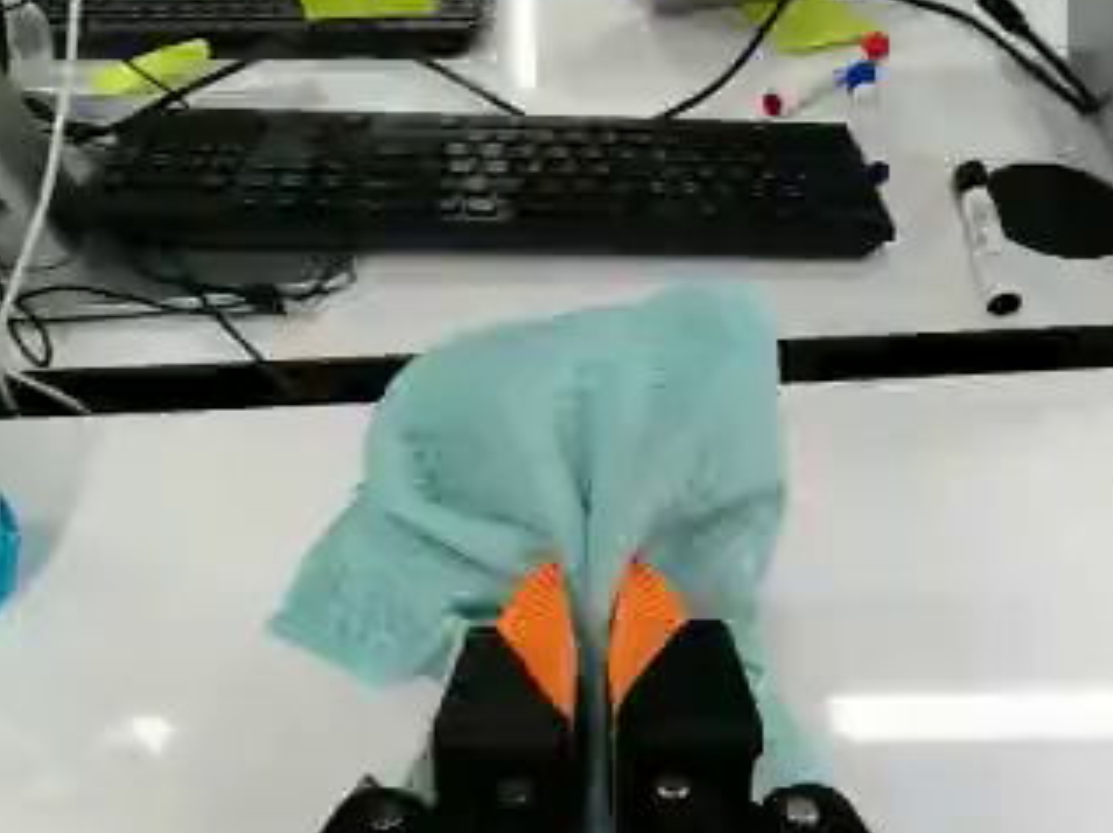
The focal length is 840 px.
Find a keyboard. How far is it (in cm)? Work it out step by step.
Pixel: (316, 180)
Edges: (93, 176), (876, 193)
Apparent span = √((876 - 93)² + (193 - 176)²) = 783 px
Real span ≈ 43.0 cm
Depth = focal length · real span / apparent span = 840 · 43.0 / 783 = 46.1 cm
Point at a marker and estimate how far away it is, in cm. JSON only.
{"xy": [978, 211], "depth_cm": 46.9}
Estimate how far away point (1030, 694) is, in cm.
31.8
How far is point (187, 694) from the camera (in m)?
0.319
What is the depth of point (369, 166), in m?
0.468
